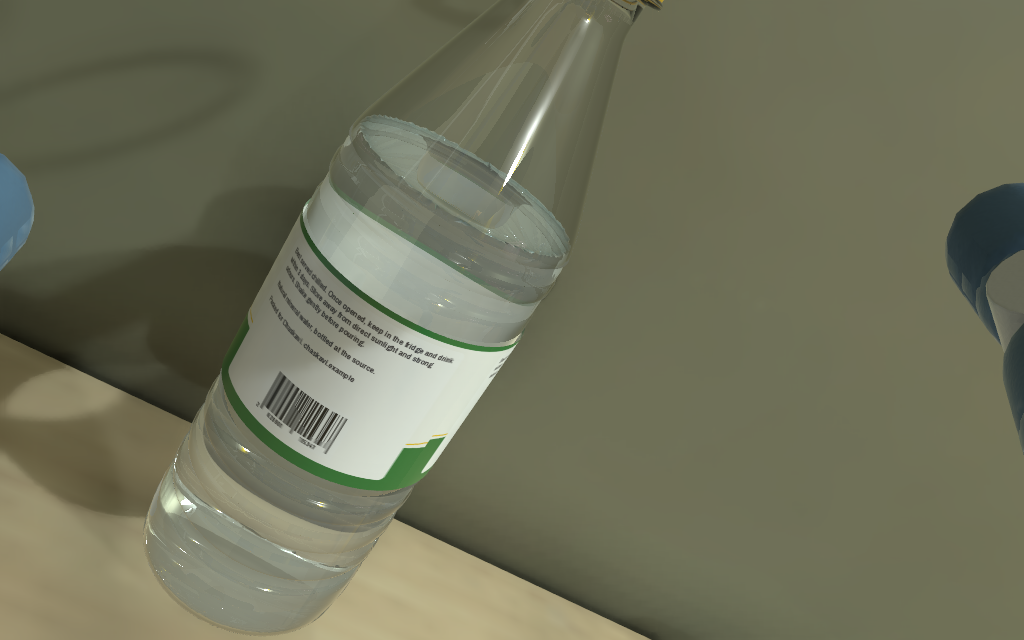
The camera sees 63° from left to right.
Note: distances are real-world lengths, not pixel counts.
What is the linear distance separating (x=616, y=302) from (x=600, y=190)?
0.039 m

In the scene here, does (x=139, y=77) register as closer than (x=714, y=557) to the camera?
Yes

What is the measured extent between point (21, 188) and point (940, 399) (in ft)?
0.948

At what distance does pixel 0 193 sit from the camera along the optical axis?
10.6 centimetres

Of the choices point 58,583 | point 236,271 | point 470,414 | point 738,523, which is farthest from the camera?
point 738,523

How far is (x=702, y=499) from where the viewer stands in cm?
31.5

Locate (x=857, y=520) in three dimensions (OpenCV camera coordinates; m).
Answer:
(0.132, 0.076, 0.320)

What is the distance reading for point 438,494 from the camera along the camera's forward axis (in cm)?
31.3

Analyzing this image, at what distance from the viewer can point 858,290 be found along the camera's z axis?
0.278 m

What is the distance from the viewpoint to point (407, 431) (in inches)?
8.14

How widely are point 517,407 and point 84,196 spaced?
0.513 feet

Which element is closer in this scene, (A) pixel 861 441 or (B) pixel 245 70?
(B) pixel 245 70

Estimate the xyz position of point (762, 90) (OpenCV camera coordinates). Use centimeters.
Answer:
(7.5, -6.8, 25.0)

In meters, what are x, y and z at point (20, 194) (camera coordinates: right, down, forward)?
(-0.065, -0.017, 0.110)

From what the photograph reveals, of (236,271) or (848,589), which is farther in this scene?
(848,589)

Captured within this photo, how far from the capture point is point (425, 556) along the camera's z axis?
30.5 centimetres

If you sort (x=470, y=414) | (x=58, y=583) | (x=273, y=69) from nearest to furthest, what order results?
(x=58, y=583) → (x=273, y=69) → (x=470, y=414)

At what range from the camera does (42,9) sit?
239 millimetres

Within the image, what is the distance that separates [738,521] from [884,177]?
5.41 inches

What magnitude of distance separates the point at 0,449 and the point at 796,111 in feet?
0.833

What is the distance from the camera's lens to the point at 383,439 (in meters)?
0.205

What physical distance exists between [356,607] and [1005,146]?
0.815 feet

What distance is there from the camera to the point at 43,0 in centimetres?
23.8
